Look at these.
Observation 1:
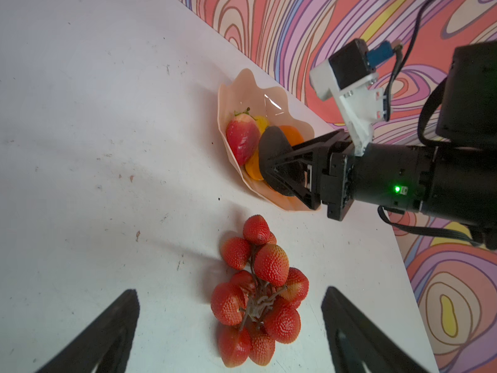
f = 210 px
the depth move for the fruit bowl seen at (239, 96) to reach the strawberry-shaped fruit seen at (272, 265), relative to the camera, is closer
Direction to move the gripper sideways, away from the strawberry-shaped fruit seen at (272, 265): left.
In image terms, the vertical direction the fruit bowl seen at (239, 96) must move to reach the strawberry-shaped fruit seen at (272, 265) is down.
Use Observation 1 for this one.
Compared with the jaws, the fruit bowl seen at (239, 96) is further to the right in the image.
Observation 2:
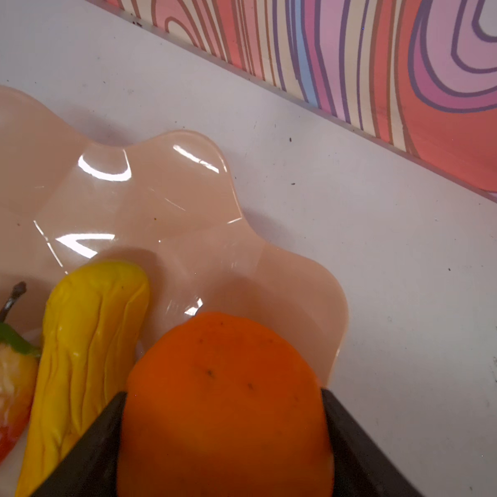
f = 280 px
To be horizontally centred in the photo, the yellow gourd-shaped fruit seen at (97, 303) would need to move right.
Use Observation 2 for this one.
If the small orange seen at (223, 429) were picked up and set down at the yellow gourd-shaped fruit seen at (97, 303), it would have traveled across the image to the left.
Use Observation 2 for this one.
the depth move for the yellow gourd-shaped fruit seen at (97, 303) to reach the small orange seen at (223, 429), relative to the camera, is closer
